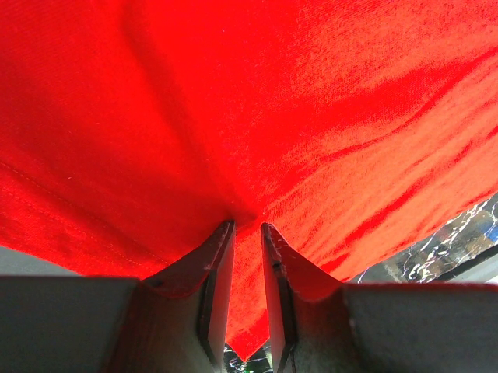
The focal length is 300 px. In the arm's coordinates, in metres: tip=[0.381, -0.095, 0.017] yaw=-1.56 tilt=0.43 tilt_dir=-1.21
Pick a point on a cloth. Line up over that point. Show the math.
Cloth: pixel (336, 122)
Spot straight below the gripper: (244, 225)
Offset right in the picture: about 0.041 m
Offset up in the picture: about 0.050 m
Picture right, in the arm's axes = (cos(yaw), sin(yaw)) = (cos(-1.56), sin(-1.56)) = (0.011, -1.000)
Picture up, in the arm's axes = (-sin(yaw), cos(yaw)) = (1.000, 0.011)
Move = offset right * picture right + offset up * picture up = 0.041 * (0.011, -1.000) + 0.050 * (1.000, 0.011) = (0.050, -0.040) m
Goal = tip + move = (0.381, -0.095) + (0.050, -0.040) = (0.431, -0.135) m
Distance to move = sqrt(0.050^2 + (-0.040)^2) = 0.064 m
Lined up already (within 0.02 m)? 0.064 >= 0.02, so no
